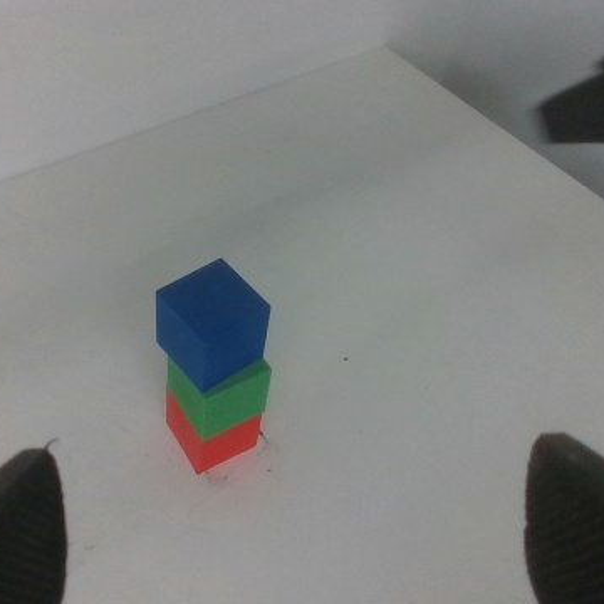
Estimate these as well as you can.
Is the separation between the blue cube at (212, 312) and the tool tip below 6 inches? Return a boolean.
False
